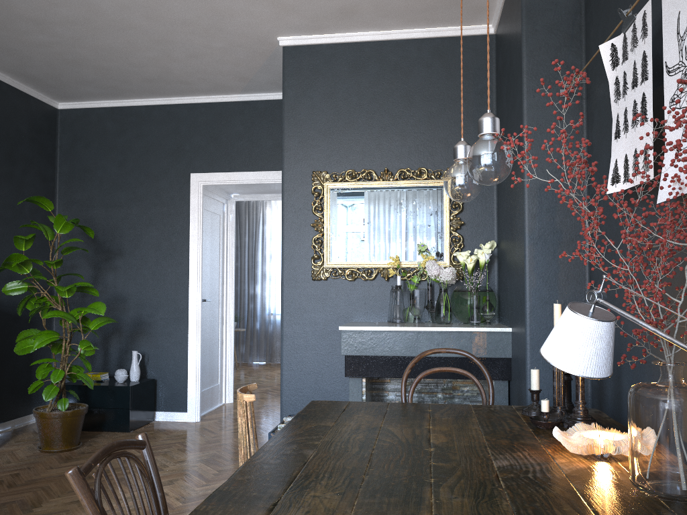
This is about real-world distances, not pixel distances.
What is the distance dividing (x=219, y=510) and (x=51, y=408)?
376 cm

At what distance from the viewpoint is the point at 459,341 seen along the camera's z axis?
11.3 ft

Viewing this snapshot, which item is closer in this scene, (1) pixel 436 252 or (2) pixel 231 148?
(1) pixel 436 252

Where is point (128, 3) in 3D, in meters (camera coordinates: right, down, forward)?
(-1.36, -1.67, 3.76)

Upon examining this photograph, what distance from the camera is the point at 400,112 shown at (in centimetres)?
415

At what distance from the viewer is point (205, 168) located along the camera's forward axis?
5526mm

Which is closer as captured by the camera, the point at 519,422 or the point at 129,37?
the point at 519,422

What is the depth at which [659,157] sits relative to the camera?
2.01m

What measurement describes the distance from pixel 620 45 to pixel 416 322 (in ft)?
7.12

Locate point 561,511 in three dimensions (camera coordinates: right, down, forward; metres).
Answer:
(0.44, 0.49, 1.20)

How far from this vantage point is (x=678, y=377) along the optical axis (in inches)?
51.2

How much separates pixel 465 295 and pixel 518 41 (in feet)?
4.93

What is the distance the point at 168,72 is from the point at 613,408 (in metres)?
4.18

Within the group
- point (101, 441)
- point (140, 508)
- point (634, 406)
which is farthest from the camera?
point (101, 441)

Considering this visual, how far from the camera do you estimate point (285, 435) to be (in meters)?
1.84

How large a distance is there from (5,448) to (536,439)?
165 inches

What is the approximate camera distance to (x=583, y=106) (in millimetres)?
2915

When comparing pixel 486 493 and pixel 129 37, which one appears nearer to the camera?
pixel 486 493

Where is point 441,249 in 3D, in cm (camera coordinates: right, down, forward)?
(67, -12, 405)

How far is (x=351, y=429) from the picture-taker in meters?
1.93

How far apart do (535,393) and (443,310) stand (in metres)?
1.58

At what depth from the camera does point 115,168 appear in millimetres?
5649

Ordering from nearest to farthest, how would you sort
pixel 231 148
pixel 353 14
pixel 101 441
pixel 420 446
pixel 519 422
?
1. pixel 420 446
2. pixel 519 422
3. pixel 353 14
4. pixel 101 441
5. pixel 231 148
